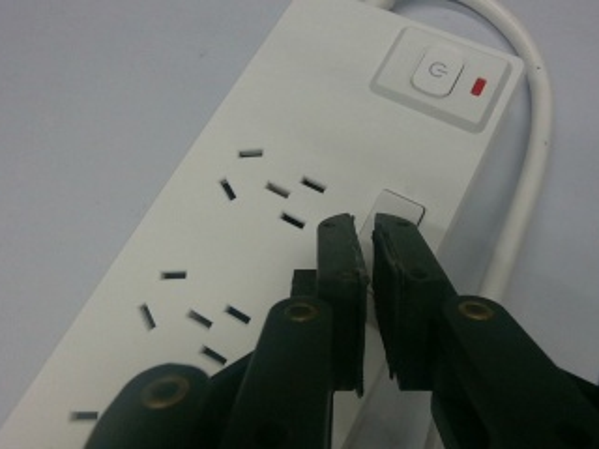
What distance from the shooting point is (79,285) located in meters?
0.152

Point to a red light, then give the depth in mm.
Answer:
[480, 86], 123 mm

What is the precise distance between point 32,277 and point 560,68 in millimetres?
214

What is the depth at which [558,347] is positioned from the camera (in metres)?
0.120

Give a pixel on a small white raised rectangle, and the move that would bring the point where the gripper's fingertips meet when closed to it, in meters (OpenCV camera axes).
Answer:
(403, 202), offset (0.014, -0.013, 0.005)

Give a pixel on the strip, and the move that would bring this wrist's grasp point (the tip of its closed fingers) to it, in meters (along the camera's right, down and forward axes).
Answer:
(210, 234), offset (-0.043, -0.003, 0.013)

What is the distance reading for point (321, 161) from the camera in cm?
12.5

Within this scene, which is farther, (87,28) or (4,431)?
(87,28)

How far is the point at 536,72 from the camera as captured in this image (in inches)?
5.64

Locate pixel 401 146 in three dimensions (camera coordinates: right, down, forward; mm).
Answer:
(31, -24, 122)

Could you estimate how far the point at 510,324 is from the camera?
0.063 meters

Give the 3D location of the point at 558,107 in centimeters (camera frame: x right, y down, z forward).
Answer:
(9.6, -4.3, 14.3)

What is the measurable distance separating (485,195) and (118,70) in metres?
0.160

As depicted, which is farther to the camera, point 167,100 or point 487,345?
point 167,100

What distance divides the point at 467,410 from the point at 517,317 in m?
0.078

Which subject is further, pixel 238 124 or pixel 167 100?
pixel 167 100

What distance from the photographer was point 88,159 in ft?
0.555

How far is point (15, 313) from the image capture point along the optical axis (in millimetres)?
153

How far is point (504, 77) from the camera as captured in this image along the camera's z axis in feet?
0.404

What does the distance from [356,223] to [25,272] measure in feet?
0.414
